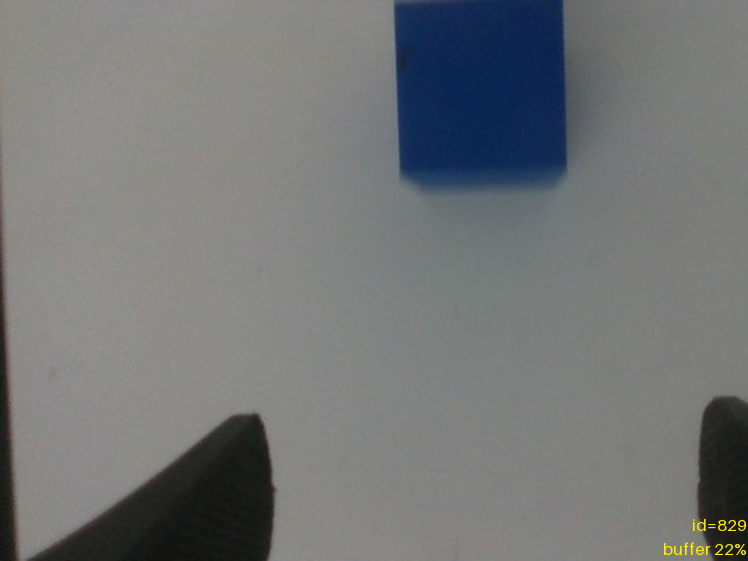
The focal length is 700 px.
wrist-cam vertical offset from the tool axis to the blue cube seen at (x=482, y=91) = up 49 mm
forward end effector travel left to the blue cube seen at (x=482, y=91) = 118 mm
